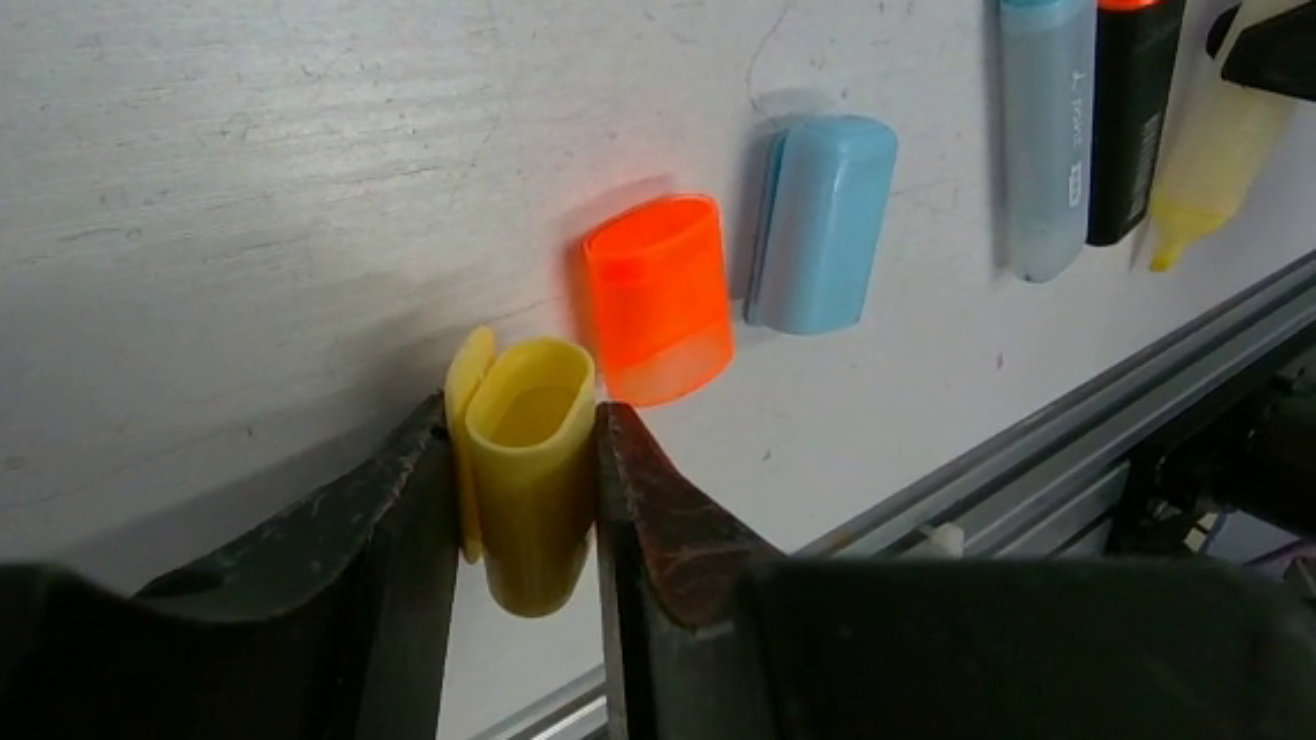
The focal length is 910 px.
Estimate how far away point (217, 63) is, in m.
0.111
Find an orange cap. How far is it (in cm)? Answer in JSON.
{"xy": [658, 296], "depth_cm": 15.2}
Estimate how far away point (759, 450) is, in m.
0.208
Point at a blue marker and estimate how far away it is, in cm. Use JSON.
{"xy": [1047, 102], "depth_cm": 20.5}
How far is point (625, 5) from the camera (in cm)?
14.3
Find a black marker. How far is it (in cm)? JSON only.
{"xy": [1135, 68], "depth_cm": 21.8}
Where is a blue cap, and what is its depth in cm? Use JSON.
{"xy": [819, 222], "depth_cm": 16.6}
